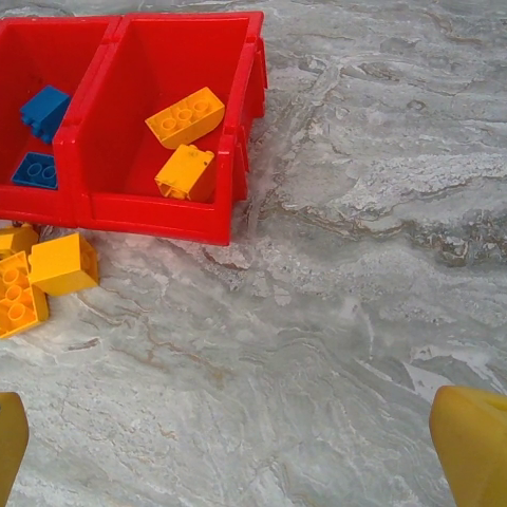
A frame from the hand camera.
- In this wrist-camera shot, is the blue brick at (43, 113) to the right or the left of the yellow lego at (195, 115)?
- Left.
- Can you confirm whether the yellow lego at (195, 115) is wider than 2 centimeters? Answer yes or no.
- Yes.
